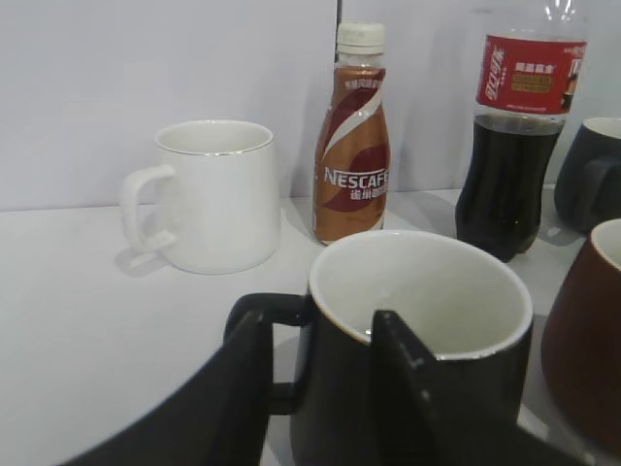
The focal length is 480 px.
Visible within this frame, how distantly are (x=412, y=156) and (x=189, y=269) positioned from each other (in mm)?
249

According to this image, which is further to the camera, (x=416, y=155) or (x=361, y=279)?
(x=416, y=155)

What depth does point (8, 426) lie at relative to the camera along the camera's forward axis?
21.2 cm

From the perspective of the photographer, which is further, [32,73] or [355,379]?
[32,73]

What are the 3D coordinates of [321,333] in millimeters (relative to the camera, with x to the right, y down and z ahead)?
(4, 38, 158)

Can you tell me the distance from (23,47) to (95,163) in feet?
0.328

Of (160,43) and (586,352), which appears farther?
(160,43)

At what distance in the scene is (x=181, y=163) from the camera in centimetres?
29.8

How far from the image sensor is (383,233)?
0.211 m

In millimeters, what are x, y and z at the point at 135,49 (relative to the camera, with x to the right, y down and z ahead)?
(-138, -131, 379)

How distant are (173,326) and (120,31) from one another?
0.776ft

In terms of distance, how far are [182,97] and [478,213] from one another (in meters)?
0.254

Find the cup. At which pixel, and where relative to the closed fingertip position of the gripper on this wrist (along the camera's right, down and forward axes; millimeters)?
(427, 286), offset (49, -1, 89)

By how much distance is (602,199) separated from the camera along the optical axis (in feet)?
1.192

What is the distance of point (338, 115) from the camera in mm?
335

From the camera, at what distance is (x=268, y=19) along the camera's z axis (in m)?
0.388

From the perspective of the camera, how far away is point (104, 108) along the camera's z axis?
39.1 cm

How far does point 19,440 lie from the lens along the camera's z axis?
8.12 inches
